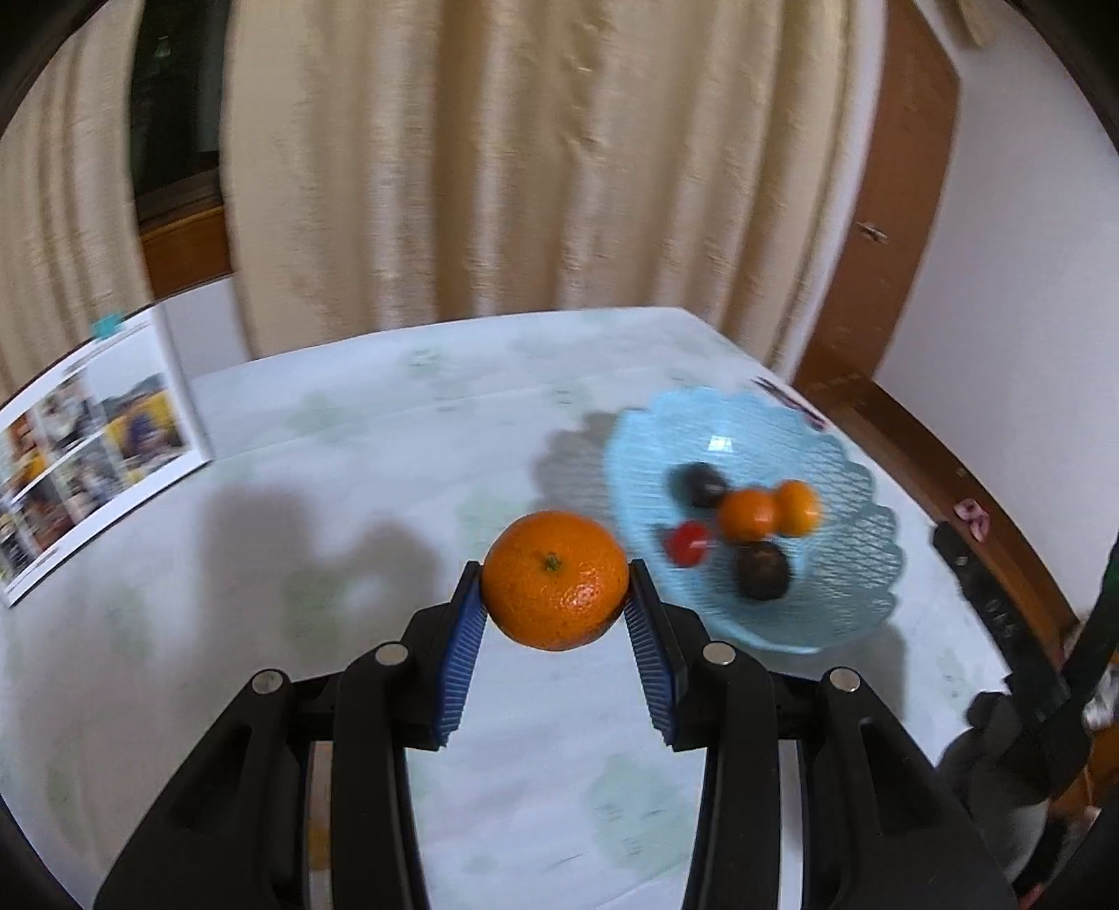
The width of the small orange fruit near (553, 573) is 3.8 cm.
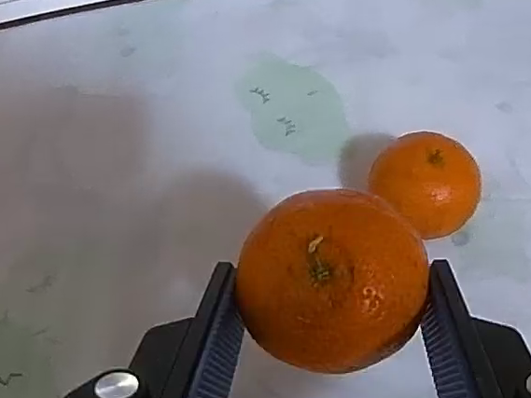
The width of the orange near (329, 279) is 3.7 cm.
